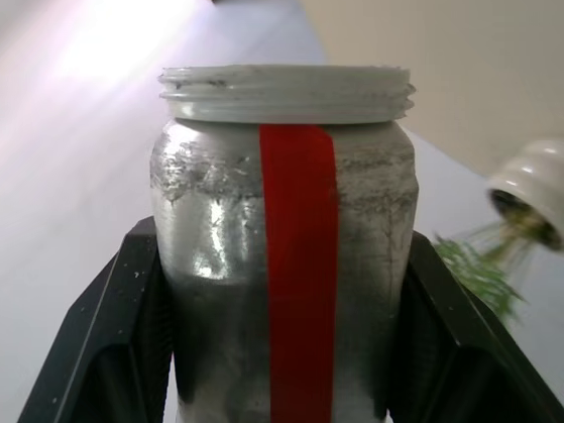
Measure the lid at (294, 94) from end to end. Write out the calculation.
Physical size ≈ 4.1 cm
Endpoints: (161, 94), (410, 94)
Apparent size = 410 - 161 = 249 px
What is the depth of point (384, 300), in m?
0.062
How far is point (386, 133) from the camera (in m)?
0.062
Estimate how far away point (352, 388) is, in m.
0.065
